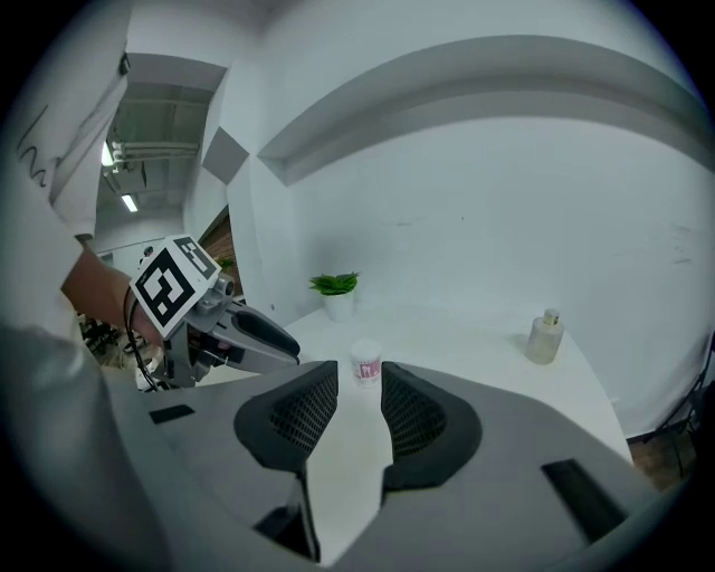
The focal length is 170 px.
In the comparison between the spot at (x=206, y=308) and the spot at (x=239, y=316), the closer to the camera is the spot at (x=206, y=308).
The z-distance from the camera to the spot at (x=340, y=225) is 648 mm.
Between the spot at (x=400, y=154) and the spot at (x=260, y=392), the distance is 625 mm.
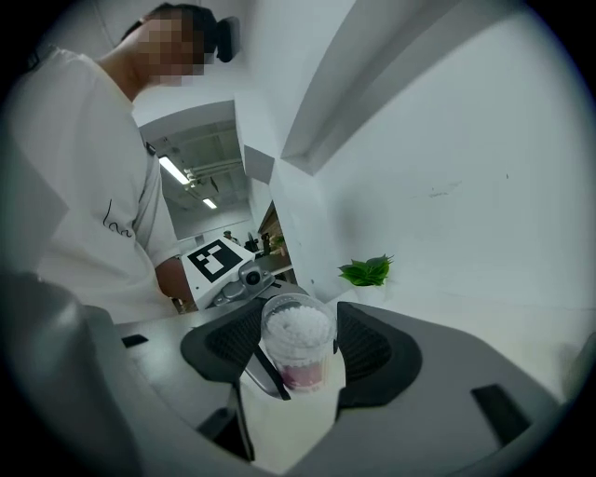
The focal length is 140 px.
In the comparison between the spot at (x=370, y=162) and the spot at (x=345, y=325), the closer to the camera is the spot at (x=345, y=325).
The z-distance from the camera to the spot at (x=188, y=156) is 2309 mm.
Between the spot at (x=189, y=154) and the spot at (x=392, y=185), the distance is 3524 mm.
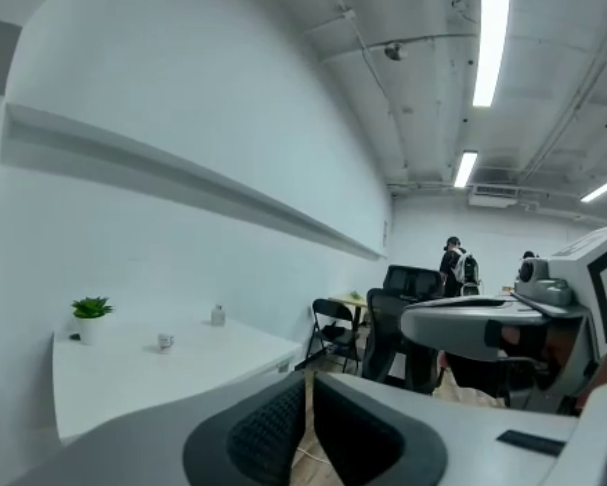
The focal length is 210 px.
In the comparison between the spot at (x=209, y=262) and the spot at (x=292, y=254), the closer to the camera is the spot at (x=209, y=262).
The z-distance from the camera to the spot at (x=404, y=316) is 137 mm.
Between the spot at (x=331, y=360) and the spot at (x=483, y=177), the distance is 4285 mm.
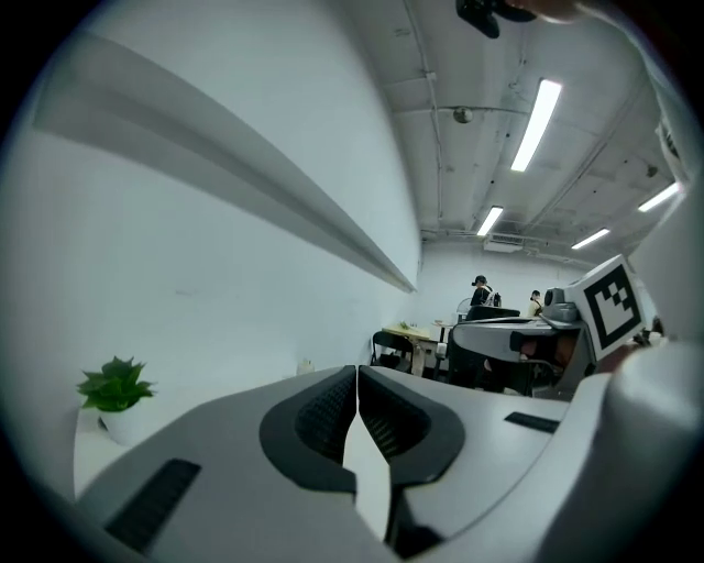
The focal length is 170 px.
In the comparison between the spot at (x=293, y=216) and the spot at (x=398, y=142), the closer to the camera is the spot at (x=293, y=216).
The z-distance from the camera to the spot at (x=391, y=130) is 1364 mm.
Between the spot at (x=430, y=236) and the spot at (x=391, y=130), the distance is 3610 mm.
